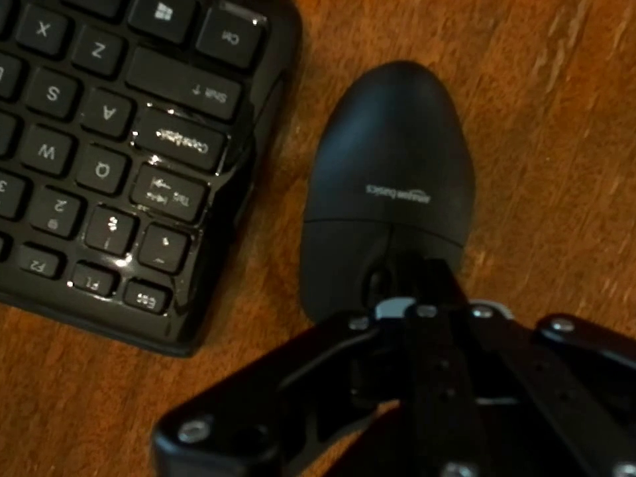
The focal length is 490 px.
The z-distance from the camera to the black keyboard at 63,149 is 17 centimeters.
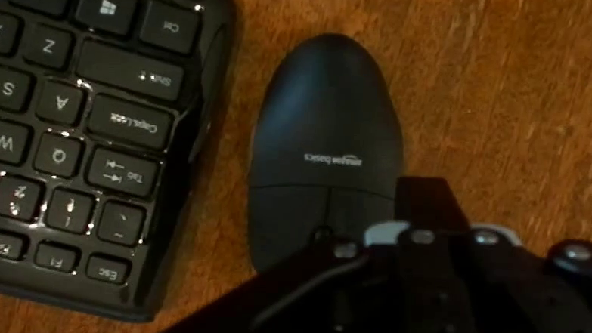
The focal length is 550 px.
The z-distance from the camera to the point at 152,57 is 21 centimeters.
